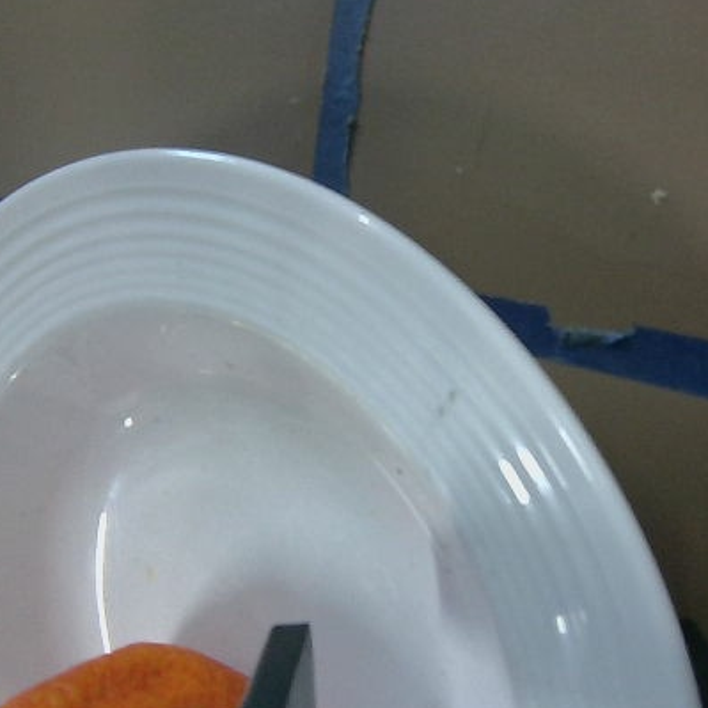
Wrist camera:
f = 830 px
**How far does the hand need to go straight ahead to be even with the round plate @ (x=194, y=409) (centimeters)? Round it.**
3

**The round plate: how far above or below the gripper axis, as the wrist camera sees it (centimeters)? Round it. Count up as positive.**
4

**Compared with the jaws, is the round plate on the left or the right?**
left

